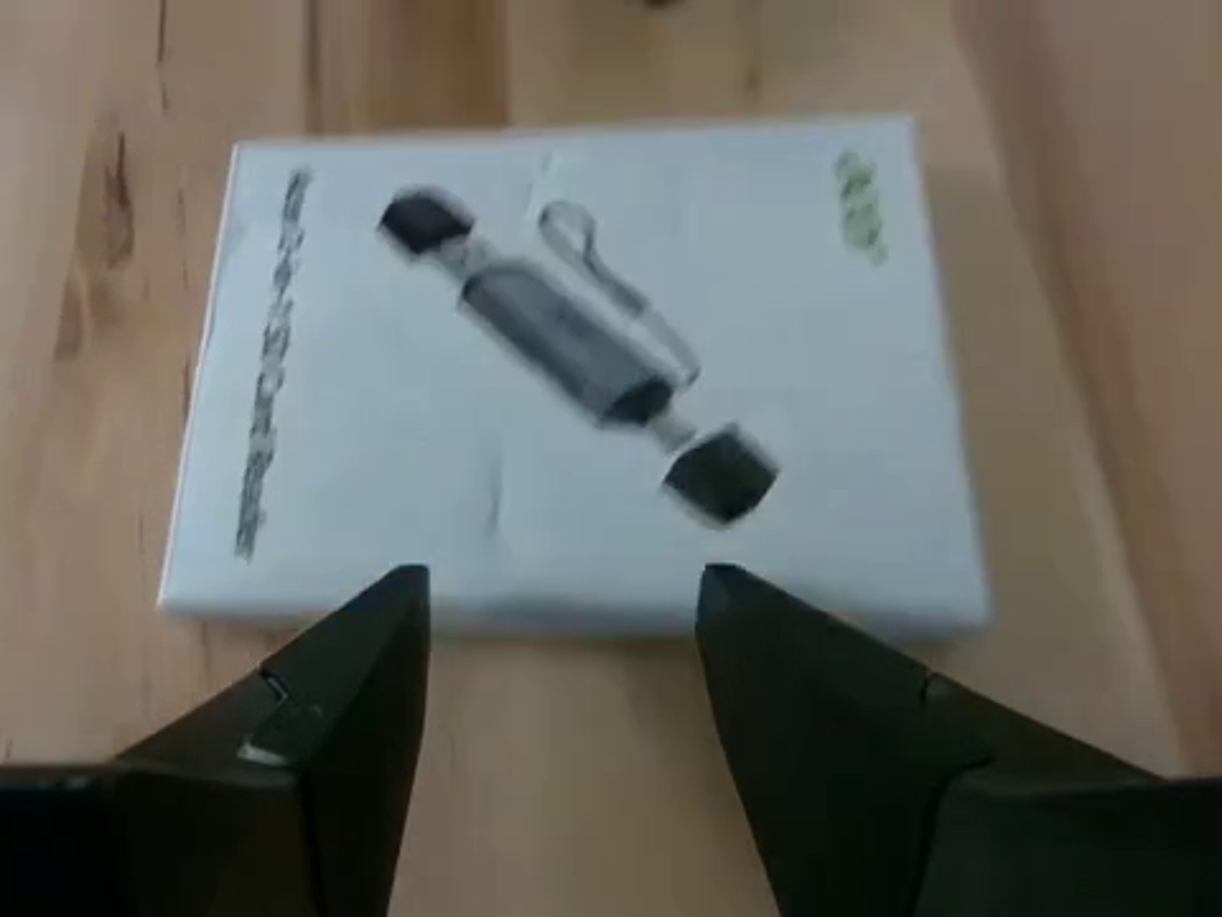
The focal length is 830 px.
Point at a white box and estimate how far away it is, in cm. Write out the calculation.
Pixel: (395, 444)
Endpoints: (197, 378), (950, 378)
Span in pixels = 950 - 197 = 753 px
True span ≈ 11.4 cm
Depth = focal length * true span / span in pixels = 830 * 11.4 / 753 = 12.6 cm
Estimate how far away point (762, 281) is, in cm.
12.1
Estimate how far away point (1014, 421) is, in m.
0.129
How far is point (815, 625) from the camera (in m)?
0.084
